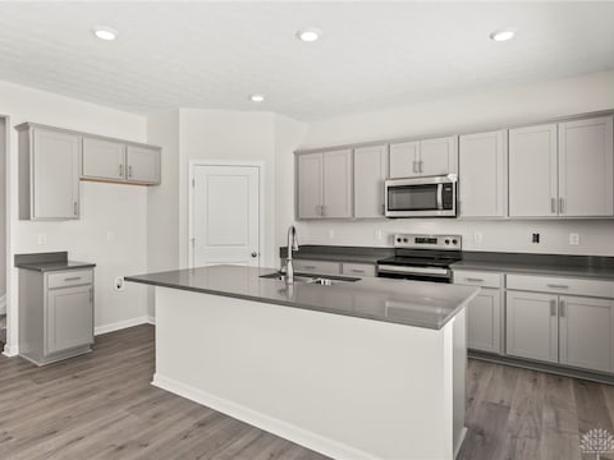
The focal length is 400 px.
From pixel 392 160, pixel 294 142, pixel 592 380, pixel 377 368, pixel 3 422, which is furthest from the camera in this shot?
pixel 294 142

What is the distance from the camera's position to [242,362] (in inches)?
106

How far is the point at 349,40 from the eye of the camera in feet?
9.87

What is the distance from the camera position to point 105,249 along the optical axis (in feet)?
15.6

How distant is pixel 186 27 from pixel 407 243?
3.19m

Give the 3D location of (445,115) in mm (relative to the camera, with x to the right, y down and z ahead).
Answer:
(1537, -1267, 4450)

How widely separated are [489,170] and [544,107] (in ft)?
2.60

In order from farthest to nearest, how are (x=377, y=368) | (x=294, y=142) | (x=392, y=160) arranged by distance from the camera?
1. (x=294, y=142)
2. (x=392, y=160)
3. (x=377, y=368)

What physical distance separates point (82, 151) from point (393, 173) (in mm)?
3380

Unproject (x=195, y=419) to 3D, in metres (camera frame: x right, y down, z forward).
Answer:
(-0.75, 1.27, 2.66)

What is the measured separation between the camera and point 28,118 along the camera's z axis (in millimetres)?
4007

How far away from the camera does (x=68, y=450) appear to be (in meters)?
2.30

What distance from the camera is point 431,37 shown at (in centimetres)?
295

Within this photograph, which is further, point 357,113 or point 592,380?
point 357,113

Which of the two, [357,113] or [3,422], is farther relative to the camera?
[357,113]

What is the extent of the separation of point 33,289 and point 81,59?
7.18 feet

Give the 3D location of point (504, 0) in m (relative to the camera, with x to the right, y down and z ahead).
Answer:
(1.22, -1.41, 2.48)

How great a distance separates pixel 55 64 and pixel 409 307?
3.50 m

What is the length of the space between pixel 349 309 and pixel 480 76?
290 centimetres

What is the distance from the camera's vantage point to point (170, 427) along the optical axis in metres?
2.56

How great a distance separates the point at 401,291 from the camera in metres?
2.39

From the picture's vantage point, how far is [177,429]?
2.53 m

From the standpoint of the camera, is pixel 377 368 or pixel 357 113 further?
pixel 357 113
